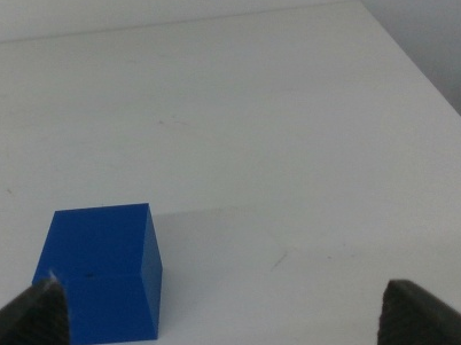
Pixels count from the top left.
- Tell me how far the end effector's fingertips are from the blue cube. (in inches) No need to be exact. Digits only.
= 5
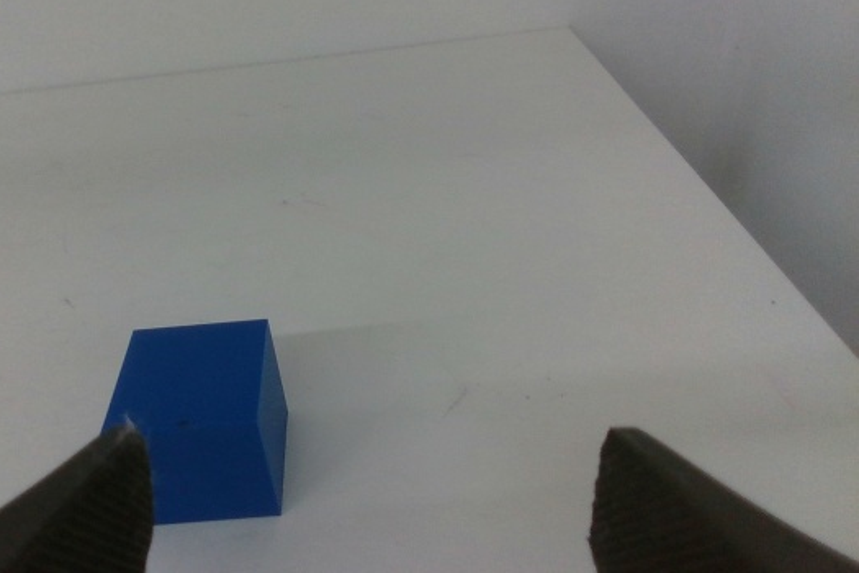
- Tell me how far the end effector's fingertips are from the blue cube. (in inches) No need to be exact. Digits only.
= 5
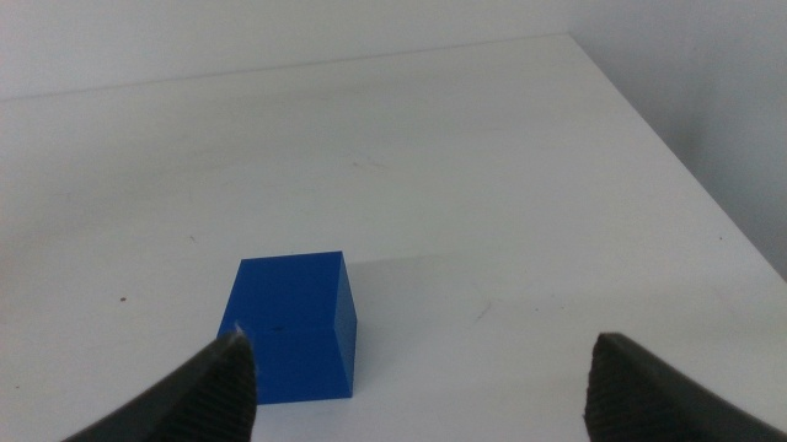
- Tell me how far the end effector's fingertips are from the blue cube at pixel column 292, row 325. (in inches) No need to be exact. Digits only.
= 5
